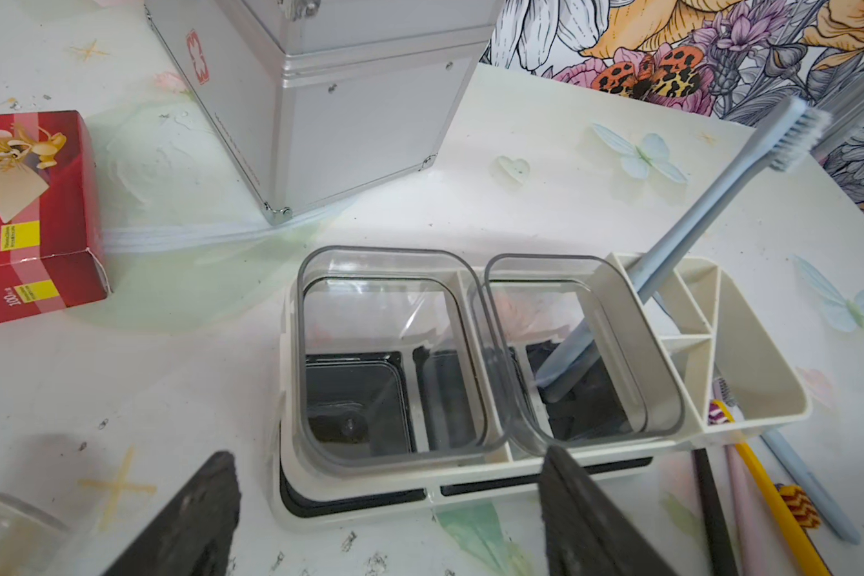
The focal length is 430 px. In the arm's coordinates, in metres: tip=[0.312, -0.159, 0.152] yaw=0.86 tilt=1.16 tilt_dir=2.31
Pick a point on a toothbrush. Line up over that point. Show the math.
Toothbrush: pixel (782, 142)
Going straight down, the gripper lands at: (315, 546)
Offset right in the picture ≈ 0.152 m
Offset up in the picture ≈ 0.112 m
Picture right, in the arm's axes = (cos(yaw), sin(yaw)) = (cos(0.86), sin(0.86)) = (0.652, 0.758)
Picture up, in the arm's axes = (-sin(yaw), cos(yaw)) = (-0.758, 0.652)
Move = offset right × picture right + offset up × picture up = 0.152 × (0.652, 0.758) + 0.112 × (-0.758, 0.652) = (0.014, 0.188) m
Goal = tip + move = (0.312, -0.159) + (0.014, 0.188) = (0.326, 0.029) m
Length of the move = √(0.014² + 0.188²) = 0.189 m
Lined up before moving (within 0.02 m)? 0.189 ≥ 0.02, so no
